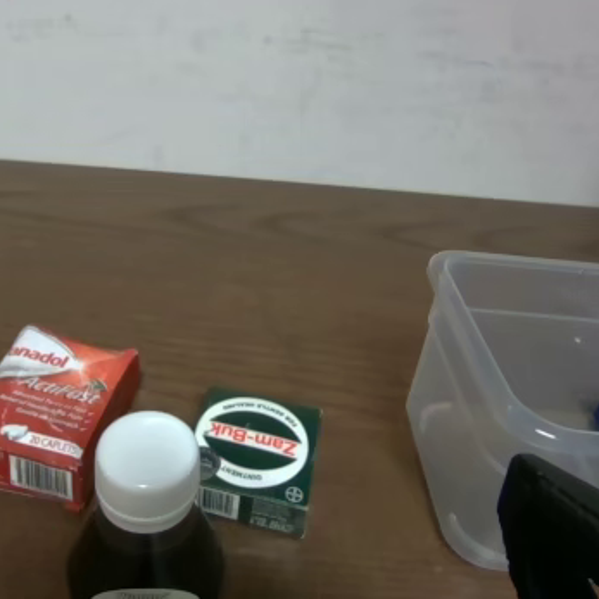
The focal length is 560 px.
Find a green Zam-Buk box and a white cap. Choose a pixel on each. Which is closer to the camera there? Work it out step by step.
Green Zam-Buk box: pixel (254, 432), depth ≈ 27.9 cm
White cap: pixel (145, 454), depth ≈ 15.9 cm
Depths: 15.9 < 27.9
Answer: white cap
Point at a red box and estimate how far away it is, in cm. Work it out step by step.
Position in the image: (19, 441)
Edges: (2, 488), (69, 341)
Apparent span = √((69 - 2)² + (488 - 341)²) = 162 px
Real span ≈ 8.0 cm
Depth = focal length × real span / apparent span = 560 × 8.0 / 162 = 27.7 cm
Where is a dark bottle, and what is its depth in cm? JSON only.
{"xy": [145, 553], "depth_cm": 16.4}
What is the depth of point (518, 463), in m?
0.09
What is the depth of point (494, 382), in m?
0.22
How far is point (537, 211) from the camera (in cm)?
60.5
